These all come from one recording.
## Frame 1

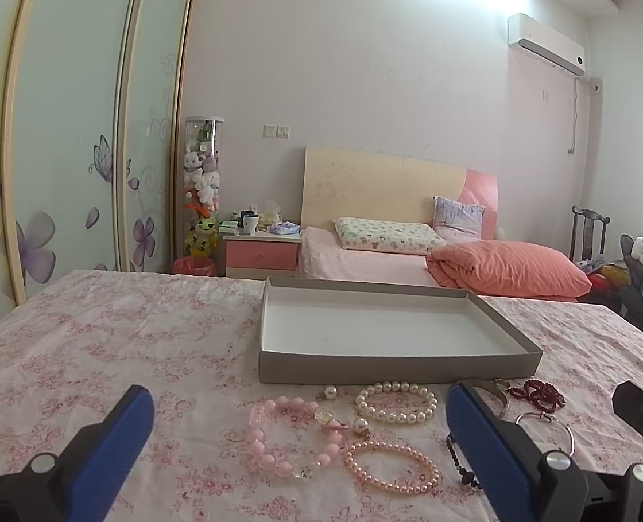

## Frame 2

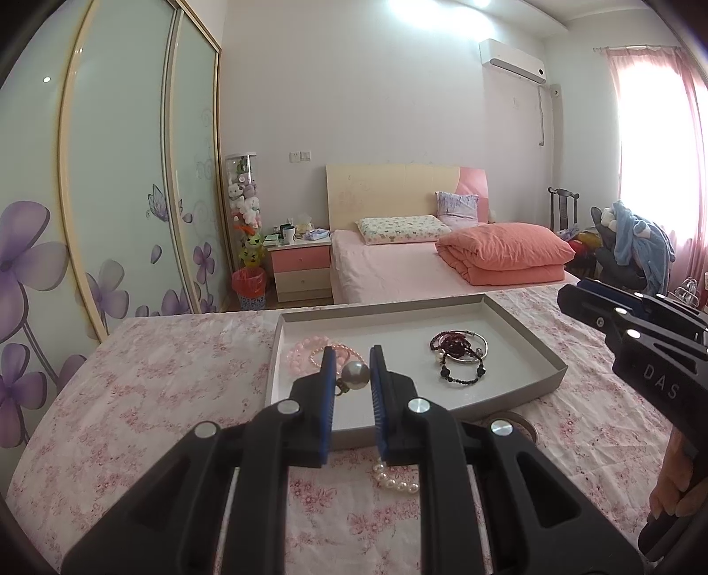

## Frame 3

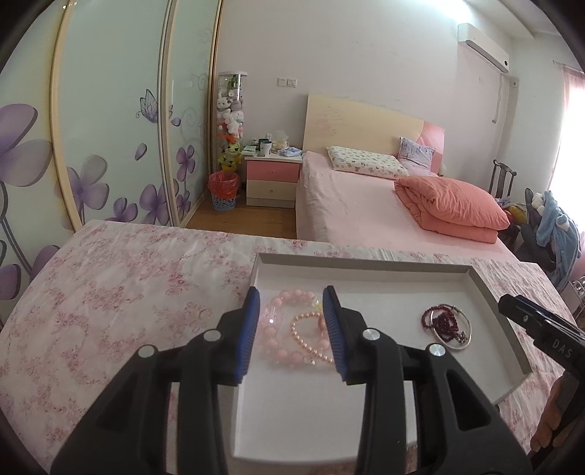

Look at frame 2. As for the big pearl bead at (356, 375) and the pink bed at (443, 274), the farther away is the pink bed.
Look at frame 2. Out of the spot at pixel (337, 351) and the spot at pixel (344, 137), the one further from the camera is the spot at pixel (344, 137).
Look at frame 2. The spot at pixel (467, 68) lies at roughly 6 feet from the camera.
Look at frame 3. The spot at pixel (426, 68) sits 5 feet from the camera.
